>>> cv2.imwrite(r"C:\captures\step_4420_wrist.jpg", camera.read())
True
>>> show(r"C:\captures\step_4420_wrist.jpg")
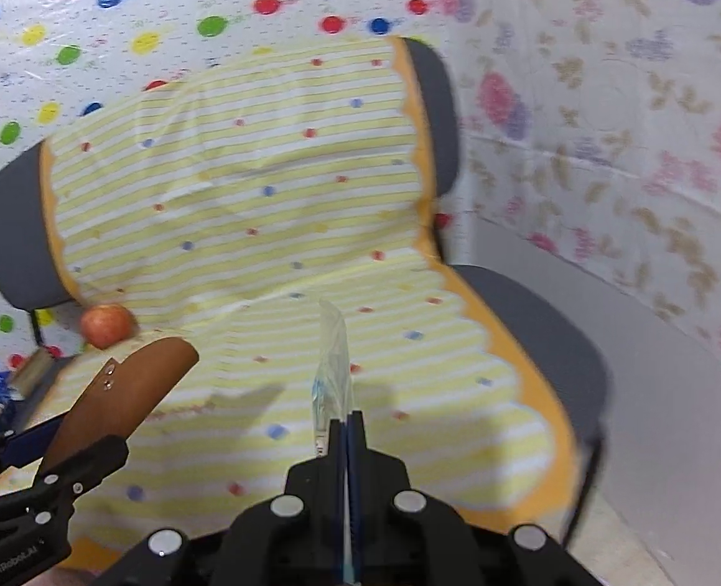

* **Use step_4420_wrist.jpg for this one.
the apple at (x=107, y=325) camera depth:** 47cm.
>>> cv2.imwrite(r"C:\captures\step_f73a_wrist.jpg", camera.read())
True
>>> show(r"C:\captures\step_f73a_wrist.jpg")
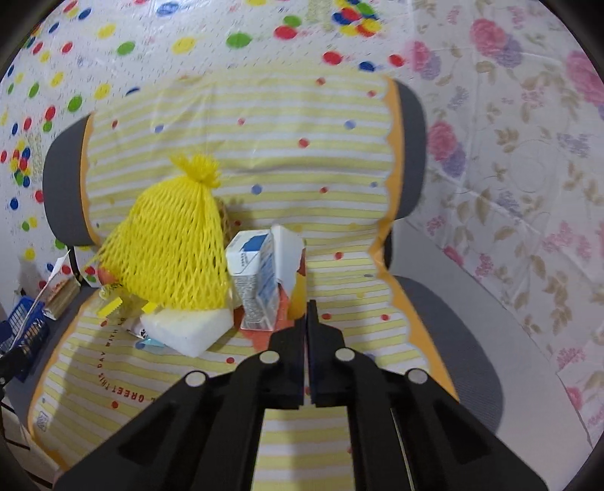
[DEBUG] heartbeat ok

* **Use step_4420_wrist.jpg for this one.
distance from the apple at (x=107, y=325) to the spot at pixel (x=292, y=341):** 30cm.
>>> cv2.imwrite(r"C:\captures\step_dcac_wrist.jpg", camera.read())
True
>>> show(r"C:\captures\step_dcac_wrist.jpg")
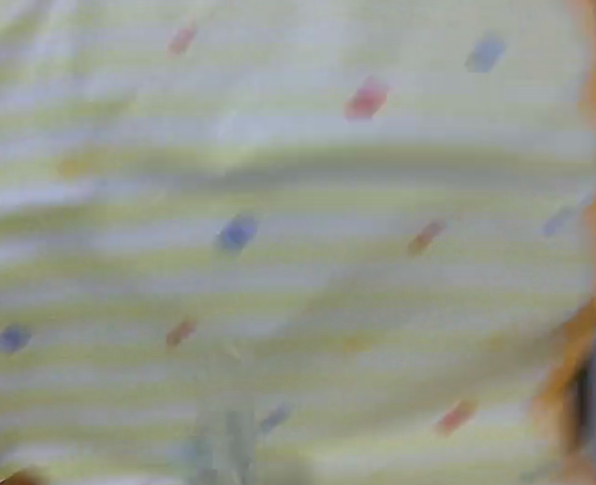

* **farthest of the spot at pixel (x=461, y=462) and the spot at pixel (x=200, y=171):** The spot at pixel (x=461, y=462).
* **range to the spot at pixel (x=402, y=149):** 29cm.
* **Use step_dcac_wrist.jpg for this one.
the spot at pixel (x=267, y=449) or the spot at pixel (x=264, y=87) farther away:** The spot at pixel (x=267, y=449).
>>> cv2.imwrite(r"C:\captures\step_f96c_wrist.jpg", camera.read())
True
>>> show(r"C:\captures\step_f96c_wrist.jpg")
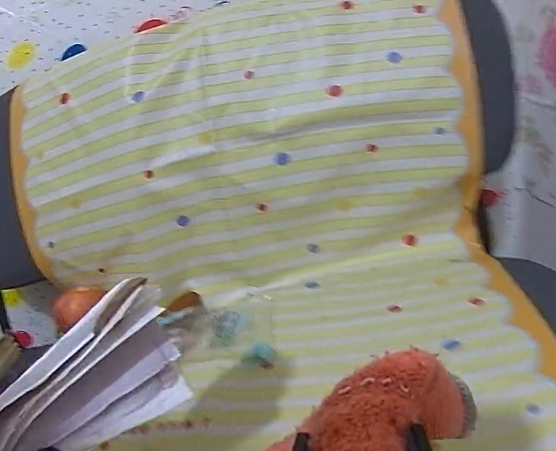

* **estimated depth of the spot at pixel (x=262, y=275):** 55cm.
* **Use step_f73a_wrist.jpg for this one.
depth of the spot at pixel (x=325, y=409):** 19cm.
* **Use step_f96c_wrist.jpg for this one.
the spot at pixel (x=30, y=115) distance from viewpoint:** 53cm.
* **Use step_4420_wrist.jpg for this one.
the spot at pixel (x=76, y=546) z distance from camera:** 20cm.
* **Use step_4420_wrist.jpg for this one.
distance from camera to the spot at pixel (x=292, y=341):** 41cm.
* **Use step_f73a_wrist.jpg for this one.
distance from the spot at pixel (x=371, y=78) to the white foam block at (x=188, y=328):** 44cm.
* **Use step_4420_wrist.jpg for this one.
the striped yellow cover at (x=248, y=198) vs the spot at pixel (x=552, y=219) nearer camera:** The striped yellow cover at (x=248, y=198).
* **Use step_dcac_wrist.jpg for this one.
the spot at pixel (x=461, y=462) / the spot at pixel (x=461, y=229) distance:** 15cm.
